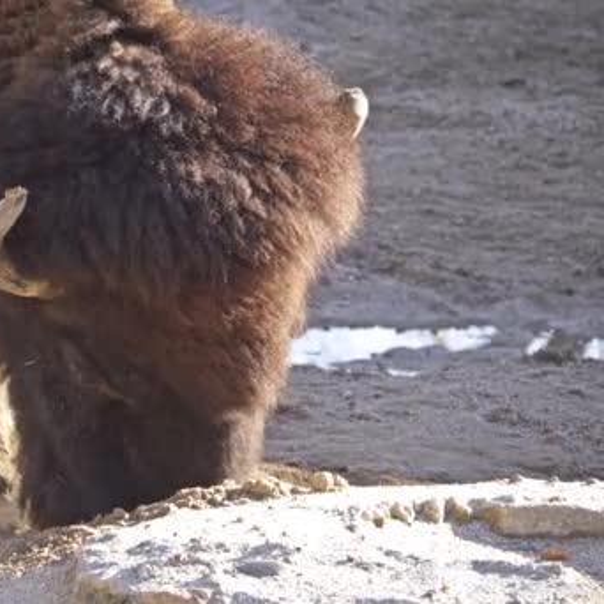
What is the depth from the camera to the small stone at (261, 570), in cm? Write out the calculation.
Edge pixels: (235, 569), (281, 569)
Physical size across the view ≈ 8.1 cm
Size in the image = 281 - 235 = 46 px
Focal length ≈ 4370 px
Depth = focal length × physical size / size in the image = 4370 × 8.1 / 46 = 769.5 cm
